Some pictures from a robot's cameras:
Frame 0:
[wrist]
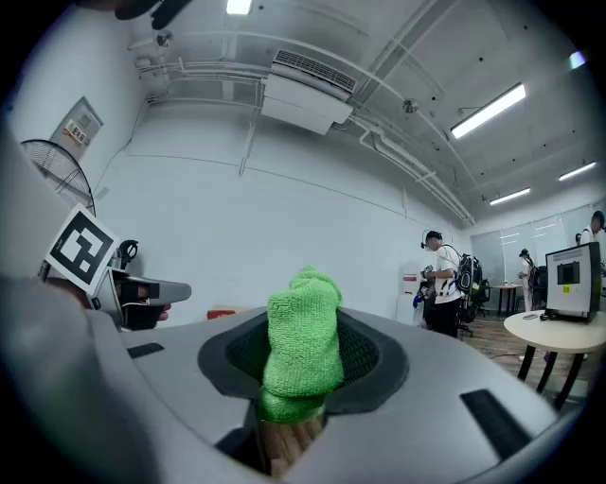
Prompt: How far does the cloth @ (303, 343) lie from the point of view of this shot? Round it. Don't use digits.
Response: seven centimetres

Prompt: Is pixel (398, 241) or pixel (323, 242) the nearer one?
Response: pixel (323, 242)

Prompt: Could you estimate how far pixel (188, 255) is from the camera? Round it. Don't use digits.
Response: one hundred eleven centimetres

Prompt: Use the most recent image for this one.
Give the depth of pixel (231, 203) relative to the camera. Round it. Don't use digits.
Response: one hundred thirty-four centimetres

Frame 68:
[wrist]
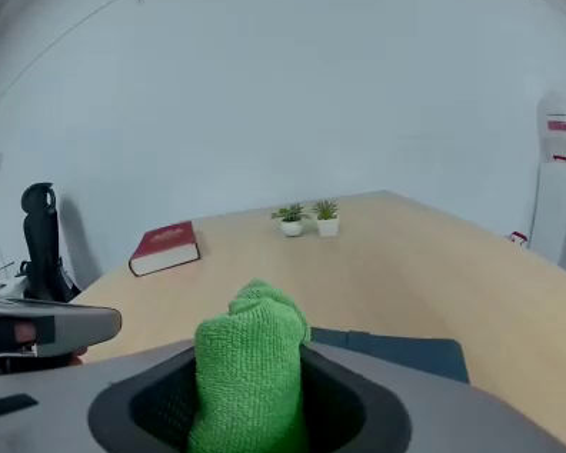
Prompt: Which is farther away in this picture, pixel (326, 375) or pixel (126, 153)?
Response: pixel (126, 153)

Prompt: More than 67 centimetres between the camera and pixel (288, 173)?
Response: yes

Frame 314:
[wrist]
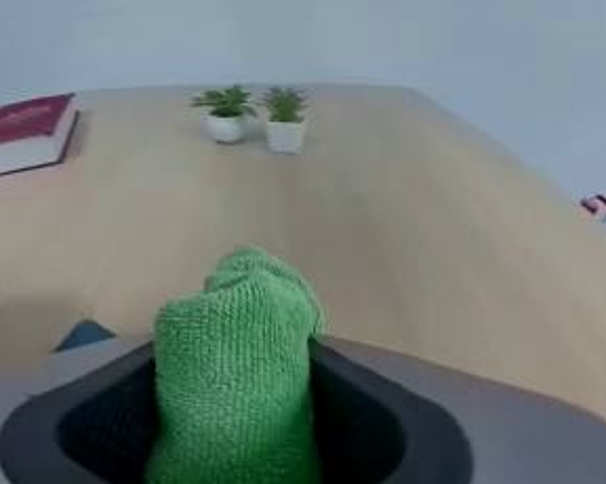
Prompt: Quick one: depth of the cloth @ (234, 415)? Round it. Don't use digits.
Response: eight centimetres

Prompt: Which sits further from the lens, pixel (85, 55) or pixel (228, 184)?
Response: pixel (85, 55)

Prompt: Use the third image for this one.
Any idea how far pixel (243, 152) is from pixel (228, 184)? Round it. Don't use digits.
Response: nine centimetres

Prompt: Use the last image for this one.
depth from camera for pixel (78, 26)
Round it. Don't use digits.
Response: sixty-four centimetres

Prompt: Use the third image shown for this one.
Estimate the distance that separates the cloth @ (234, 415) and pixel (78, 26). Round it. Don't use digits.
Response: one hundred seven centimetres

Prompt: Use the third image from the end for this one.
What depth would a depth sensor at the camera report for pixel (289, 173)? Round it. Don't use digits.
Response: one hundred sixty-two centimetres

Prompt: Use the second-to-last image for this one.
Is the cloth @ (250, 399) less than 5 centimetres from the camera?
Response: no

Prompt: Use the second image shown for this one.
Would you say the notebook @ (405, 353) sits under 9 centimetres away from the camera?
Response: no

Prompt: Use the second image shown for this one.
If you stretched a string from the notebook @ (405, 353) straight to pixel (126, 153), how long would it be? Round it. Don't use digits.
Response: one hundred thirty-five centimetres

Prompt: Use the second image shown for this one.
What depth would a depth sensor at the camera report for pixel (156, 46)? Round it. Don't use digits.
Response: eighty-one centimetres

